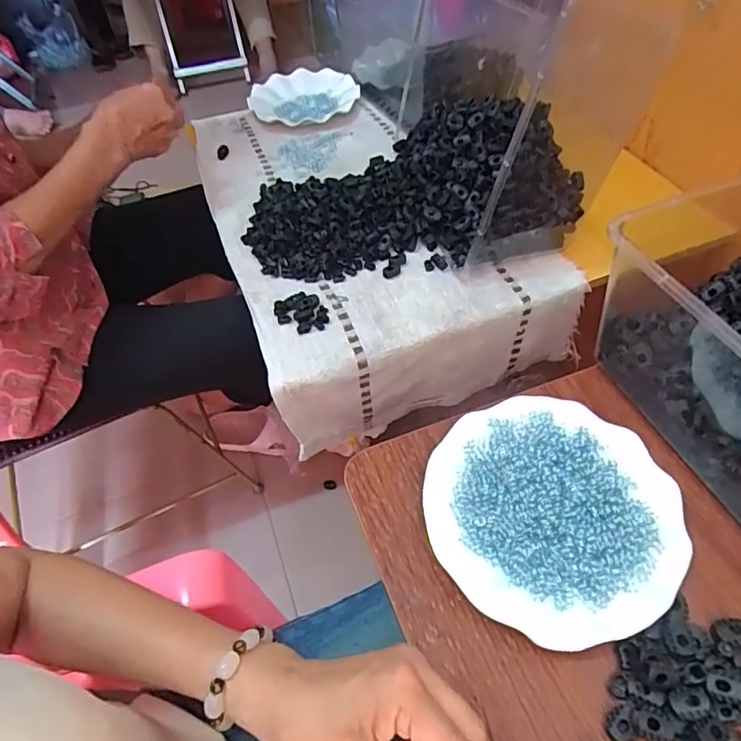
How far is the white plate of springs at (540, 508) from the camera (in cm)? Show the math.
Opposite edges: (425, 526), (686, 526)
Physical size ≈ 20.1 cm
Apparent size = 686 - 425 = 261 px
Focal length ≈ 520 px
Depth = focal length × physical size / apparent size = 520 × 20.1 / 261 = 40.0 cm
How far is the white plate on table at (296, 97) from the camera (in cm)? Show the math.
Opposite edges: (247, 103), (360, 90)
Physical size ≈ 19.8 cm
Apparent size = √((360 - 247)² + (103 - 90)²) = 114 px
Depth = focal length × physical size / apparent size = 520 × 19.8 / 114 = 90.3 cm
